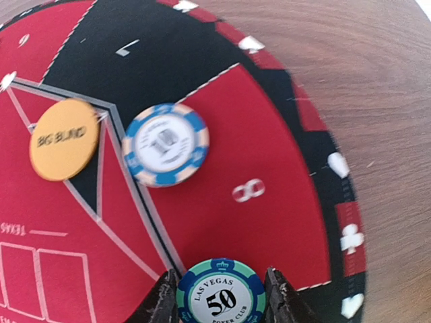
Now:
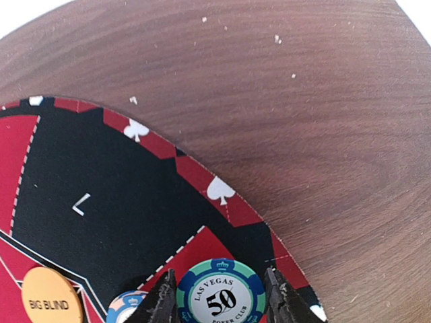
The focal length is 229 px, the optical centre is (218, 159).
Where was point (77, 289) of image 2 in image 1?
[99, 118]
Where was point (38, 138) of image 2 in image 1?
[91, 12]
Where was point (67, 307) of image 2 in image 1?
[82, 133]
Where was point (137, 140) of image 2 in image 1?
[184, 11]
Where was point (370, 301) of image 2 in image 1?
[386, 175]
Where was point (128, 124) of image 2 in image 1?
[178, 3]
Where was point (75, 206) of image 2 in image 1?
[119, 50]
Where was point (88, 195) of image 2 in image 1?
[135, 42]
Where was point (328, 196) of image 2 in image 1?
[337, 70]
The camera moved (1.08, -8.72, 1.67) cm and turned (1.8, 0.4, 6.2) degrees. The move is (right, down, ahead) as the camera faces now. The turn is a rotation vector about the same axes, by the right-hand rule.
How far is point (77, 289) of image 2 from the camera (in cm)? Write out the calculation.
Same point in image 1: (99, 118)
Lens distortion: too large to triangulate
Depth by eye ≈ 10.0 cm
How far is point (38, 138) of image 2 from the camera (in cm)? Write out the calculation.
Same point in image 1: (91, 12)
Lens distortion: too large to triangulate
Depth by eye ≈ 12.4 cm
